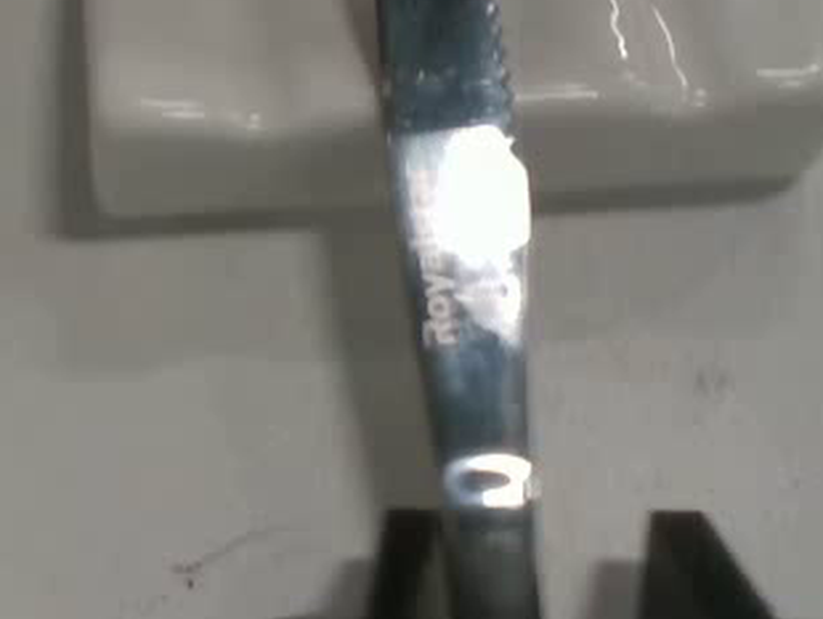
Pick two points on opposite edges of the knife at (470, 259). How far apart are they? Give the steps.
Actual size: about 1.6 cm
Edge pixels: (406, 268), (527, 252)
Size in the image = sqrt((527 - 406)^2 + (268 - 252)^2) = 122 px
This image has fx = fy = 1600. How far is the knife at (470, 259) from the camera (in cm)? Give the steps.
Distance = focal length * actual size / size in the image = 1600 * 1.6 / 122 = 21.0 cm
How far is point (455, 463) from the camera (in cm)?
20.7
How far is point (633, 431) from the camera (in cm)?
22.5
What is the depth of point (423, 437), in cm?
22.2
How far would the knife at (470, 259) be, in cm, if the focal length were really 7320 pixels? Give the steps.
Distance = focal length * actual size / size in the image = 7320 * 1.6 / 122 = 96.0 cm
